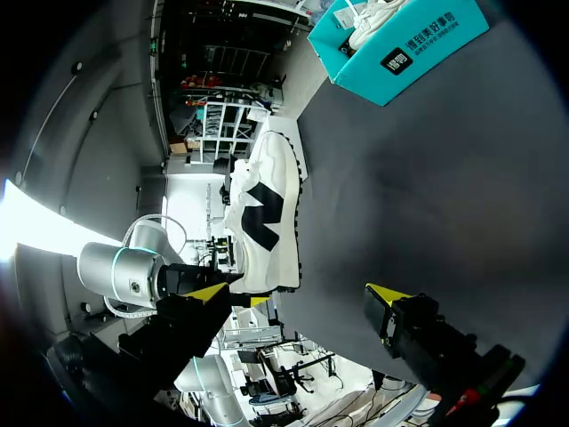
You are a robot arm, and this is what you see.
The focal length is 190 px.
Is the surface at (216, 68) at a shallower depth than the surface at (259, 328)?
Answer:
No
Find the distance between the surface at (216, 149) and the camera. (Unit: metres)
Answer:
About 4.29 m
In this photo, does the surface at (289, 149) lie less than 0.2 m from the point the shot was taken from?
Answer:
No
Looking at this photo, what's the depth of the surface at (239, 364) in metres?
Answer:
About 3.84 m
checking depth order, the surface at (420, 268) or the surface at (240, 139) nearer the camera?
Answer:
The surface at (420, 268)
